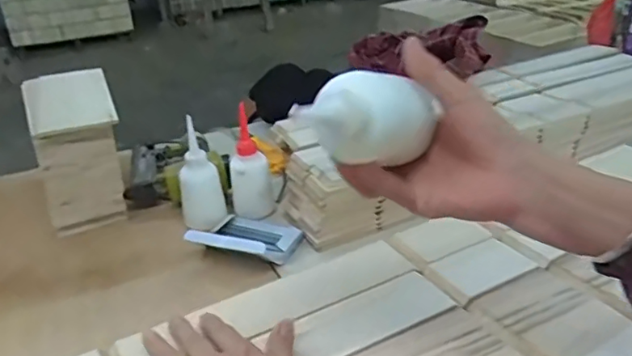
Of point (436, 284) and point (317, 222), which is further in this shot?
point (317, 222)

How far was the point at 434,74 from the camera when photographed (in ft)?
1.205

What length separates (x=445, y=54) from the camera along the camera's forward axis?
40.93 inches

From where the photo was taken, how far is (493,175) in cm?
35.0

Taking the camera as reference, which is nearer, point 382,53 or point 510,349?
point 510,349

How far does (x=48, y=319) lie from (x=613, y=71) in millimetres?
1024

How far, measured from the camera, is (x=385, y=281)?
1.677 feet

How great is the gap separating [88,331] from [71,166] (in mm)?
250

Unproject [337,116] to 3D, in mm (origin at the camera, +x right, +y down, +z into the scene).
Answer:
(12, -33, 303)

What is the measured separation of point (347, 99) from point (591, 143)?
2.476 ft

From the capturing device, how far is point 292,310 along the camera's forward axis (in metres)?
0.469

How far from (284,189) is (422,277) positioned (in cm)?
37.7

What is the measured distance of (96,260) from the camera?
0.761 meters

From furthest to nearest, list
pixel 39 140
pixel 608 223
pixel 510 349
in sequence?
pixel 39 140, pixel 510 349, pixel 608 223

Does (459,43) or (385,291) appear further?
(459,43)

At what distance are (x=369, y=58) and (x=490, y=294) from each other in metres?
0.686

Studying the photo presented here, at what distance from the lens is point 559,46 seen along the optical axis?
5.581 ft

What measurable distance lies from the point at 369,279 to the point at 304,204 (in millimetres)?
274

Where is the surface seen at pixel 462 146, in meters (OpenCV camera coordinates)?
(0.096, -0.020, 0.366)

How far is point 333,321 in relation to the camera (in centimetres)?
46.7

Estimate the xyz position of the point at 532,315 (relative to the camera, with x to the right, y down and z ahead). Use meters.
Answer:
(0.180, 0.115, 0.466)

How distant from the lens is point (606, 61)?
1085mm

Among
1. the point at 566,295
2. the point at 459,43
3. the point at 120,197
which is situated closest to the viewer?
the point at 566,295
